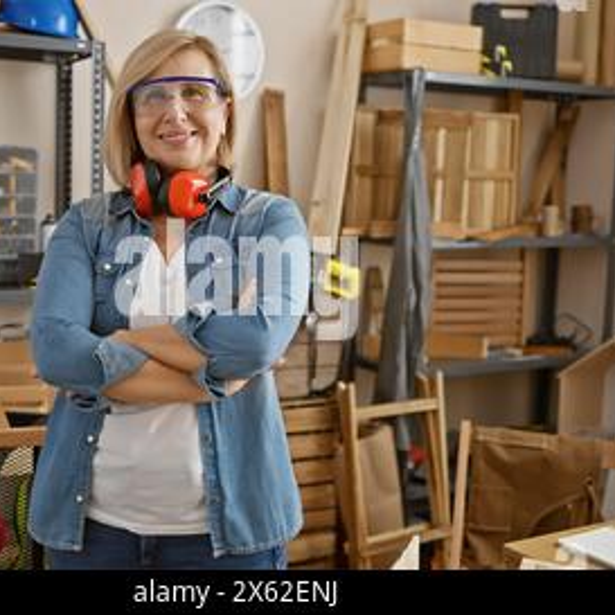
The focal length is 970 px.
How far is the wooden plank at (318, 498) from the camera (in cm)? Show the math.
Opposite edges: (301, 497), (336, 497)
True size ≈ 10.4 cm
Size in pixels = 336 − 301 = 35 px
Depth = focal length × true size ÷ size in pixels = 970 × 10.4 ÷ 35 = 288.2 cm
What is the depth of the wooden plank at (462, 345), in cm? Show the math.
Opposite edges: (426, 345), (489, 345)
True size ≈ 20.5 cm
Size in pixels = 489 − 426 = 63 px
Depth = focal length × true size ÷ size in pixels = 970 × 20.5 ÷ 63 = 315.6 cm
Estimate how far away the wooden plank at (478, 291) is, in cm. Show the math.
Opposite edges: (434, 291), (523, 291)
True size ≈ 30.6 cm
Size in pixels = 523 − 434 = 89 px
Depth = focal length × true size ÷ size in pixels = 970 × 30.6 ÷ 89 = 333.5 cm
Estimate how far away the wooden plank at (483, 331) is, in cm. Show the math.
Opposite edges: (432, 329), (523, 334)
True size ≈ 31.5 cm
Size in pixels = √((523 − 432)² + (334 − 329)²) = 91 px
Depth = focal length × true size ÷ size in pixels = 970 × 31.5 ÷ 91 = 335.8 cm
